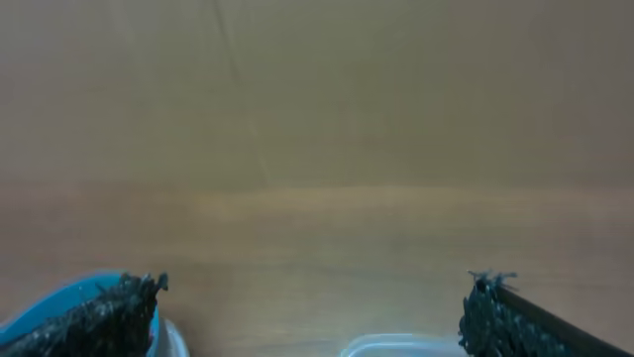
[INFO] jaw tips to the blue bowl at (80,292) forward along the gripper's pointing direction: 0.175 meters
[INFO] the blue bowl sideways correction: left by 0.241 meters
